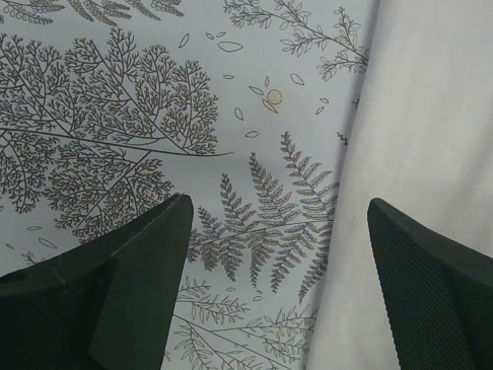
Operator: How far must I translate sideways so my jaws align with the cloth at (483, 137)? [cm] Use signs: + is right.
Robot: 11.9
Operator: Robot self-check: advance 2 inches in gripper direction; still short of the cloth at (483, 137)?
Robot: yep
